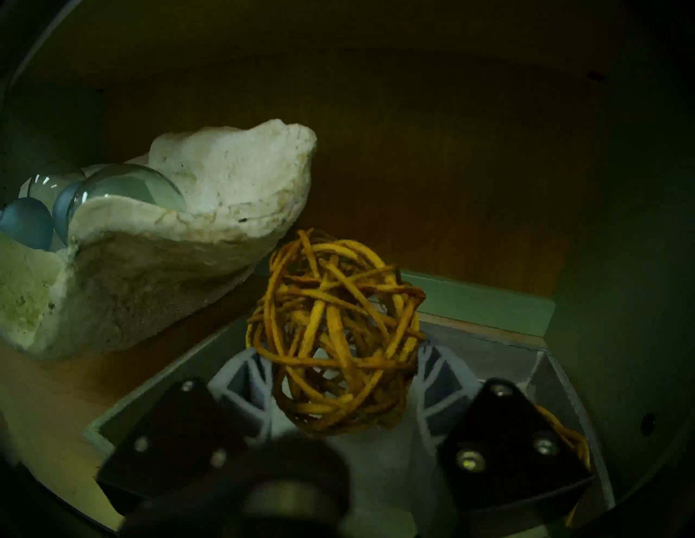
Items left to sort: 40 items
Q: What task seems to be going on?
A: Moving woven balls with a gripper
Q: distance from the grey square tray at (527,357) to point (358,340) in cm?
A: I'd say 20.5 cm.
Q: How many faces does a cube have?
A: Six
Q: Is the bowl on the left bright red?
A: No, it's off-white
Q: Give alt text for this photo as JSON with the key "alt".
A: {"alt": "A gripper holds a woven golden-brown ball over a grey tray, beside a rough white bowl of glass balls."}
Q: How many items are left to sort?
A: 40 items
